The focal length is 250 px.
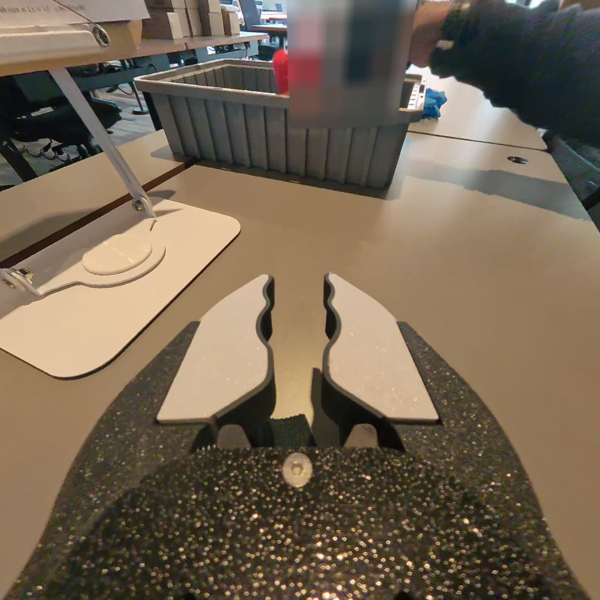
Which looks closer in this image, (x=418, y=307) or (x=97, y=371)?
(x=97, y=371)

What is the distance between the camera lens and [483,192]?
0.382 meters

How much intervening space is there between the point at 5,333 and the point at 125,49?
0.277 metres

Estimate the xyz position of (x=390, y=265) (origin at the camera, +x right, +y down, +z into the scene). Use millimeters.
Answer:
(96, -37, 268)

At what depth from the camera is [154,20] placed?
177.9 centimetres

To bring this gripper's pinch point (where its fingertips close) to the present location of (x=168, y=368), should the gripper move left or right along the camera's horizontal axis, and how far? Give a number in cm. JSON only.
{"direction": "left", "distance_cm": 3.8}

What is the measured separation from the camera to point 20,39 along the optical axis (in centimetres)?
16.8

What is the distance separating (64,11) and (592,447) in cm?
47.4

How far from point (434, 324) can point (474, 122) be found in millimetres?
697

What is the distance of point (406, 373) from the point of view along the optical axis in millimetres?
73

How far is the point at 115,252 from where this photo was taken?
253 mm

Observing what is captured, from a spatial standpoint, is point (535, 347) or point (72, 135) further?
point (72, 135)

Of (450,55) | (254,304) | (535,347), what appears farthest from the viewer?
(450,55)

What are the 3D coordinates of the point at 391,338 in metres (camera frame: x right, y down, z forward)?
(0.031, 0.013, 0.086)

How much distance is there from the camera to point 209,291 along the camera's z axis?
0.781 feet

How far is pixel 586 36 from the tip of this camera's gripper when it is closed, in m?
0.394

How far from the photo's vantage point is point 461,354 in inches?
7.88

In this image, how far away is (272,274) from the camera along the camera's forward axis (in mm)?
255

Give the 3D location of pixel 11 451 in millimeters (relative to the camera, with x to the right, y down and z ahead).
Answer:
(-171, 90, 150)

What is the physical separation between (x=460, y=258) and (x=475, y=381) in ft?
0.485

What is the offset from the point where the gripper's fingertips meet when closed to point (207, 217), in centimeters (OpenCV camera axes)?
(-11.5, -9.2, 17.2)

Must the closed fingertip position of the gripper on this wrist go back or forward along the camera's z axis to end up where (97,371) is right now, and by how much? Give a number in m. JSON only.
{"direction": "forward", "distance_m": 0.041}

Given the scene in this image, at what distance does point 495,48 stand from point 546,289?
0.284 metres

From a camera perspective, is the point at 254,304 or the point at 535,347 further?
the point at 535,347

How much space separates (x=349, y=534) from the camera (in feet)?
0.135

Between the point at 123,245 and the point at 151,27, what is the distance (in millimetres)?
2603

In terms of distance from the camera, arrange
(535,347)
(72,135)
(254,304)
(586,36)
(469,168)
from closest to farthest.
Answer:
(254,304) < (535,347) < (586,36) < (469,168) < (72,135)
